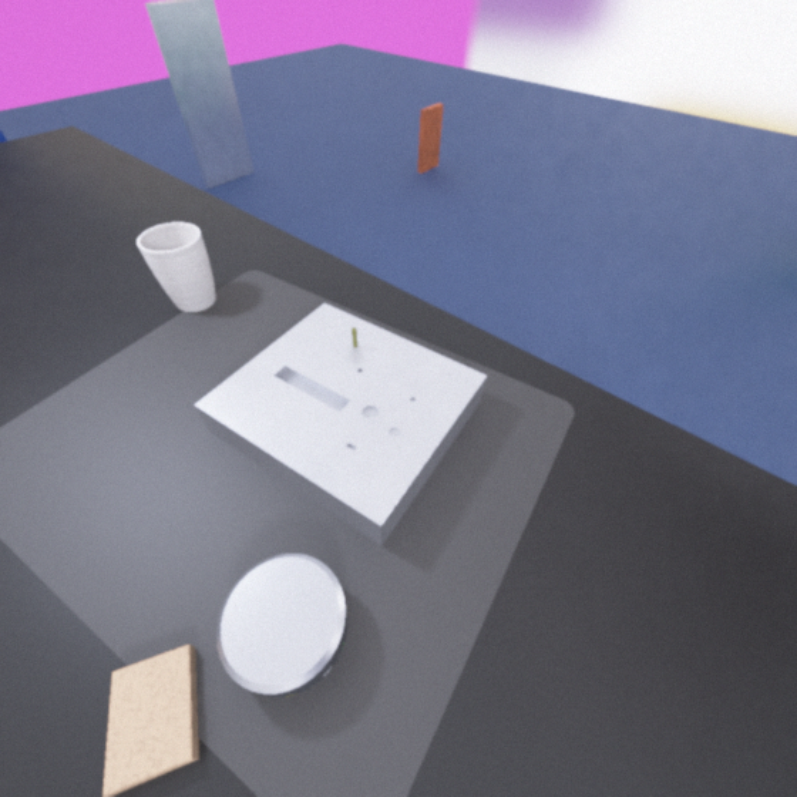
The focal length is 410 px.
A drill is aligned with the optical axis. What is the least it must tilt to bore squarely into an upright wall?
50 degrees

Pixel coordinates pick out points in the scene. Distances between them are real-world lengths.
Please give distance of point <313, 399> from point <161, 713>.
0.25m

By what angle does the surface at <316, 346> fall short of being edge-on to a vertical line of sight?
90 degrees

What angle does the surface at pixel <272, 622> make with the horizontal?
0 degrees

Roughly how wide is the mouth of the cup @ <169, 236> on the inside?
0.06m

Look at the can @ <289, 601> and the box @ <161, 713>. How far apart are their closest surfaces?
0.02m

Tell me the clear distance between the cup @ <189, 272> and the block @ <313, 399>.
0.15m

